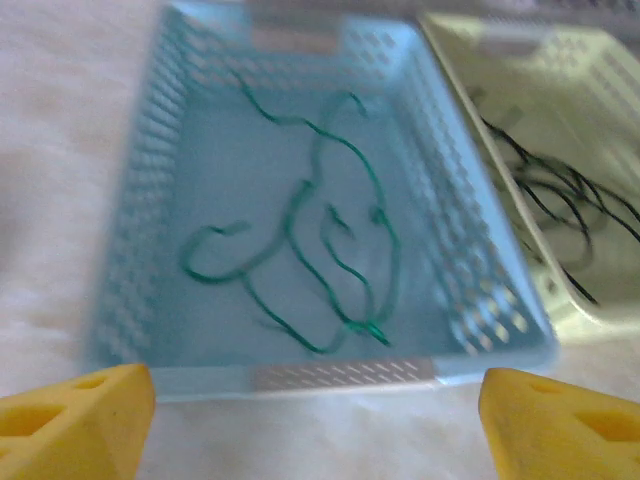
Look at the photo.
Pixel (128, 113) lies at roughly 0.338 m from the camera.
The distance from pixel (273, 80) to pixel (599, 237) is 0.319 m.
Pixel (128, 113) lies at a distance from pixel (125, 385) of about 0.317 m.
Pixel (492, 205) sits 0.227 m from the camera.
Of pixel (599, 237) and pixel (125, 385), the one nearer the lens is pixel (125, 385).
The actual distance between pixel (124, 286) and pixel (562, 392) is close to 0.180 m.
